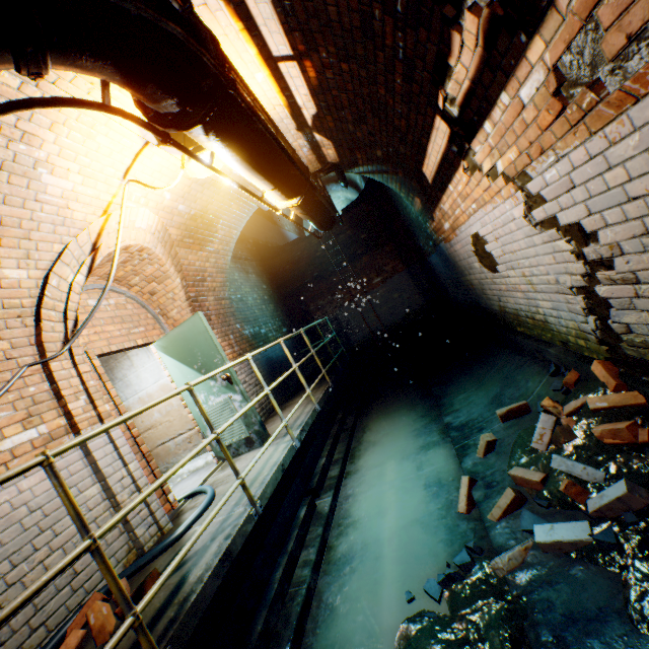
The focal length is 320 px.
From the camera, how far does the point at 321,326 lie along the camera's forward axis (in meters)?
11.4

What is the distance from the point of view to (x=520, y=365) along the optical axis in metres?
4.12

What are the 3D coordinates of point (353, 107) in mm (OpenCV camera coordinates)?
(335, -2510, 3762)

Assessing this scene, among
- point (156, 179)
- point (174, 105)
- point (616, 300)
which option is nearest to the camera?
point (174, 105)

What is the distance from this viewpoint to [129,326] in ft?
15.3

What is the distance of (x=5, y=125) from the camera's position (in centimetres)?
256

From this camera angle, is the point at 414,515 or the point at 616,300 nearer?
the point at 616,300

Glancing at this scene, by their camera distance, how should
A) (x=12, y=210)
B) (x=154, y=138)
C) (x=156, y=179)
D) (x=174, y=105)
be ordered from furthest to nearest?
1. (x=156, y=179)
2. (x=154, y=138)
3. (x=12, y=210)
4. (x=174, y=105)

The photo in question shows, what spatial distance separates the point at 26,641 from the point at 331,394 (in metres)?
4.83

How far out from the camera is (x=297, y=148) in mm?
5133

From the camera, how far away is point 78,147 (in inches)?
123

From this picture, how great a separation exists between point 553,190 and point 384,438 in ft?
13.8

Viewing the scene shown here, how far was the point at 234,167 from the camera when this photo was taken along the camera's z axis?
2748 mm

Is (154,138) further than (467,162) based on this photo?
Yes

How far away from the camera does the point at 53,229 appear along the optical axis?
10.8 ft

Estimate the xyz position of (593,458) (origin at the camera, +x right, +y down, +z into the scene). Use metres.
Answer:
(1.90, 0.95, 2.29)

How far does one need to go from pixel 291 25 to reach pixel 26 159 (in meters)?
2.54

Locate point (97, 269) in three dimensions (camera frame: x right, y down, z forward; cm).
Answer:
(-298, -73, 427)

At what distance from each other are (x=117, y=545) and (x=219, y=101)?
3.85 meters

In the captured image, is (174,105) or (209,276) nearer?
(174,105)

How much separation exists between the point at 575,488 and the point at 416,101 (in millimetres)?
3329

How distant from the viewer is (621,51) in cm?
120

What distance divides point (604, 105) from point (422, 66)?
62.2 inches
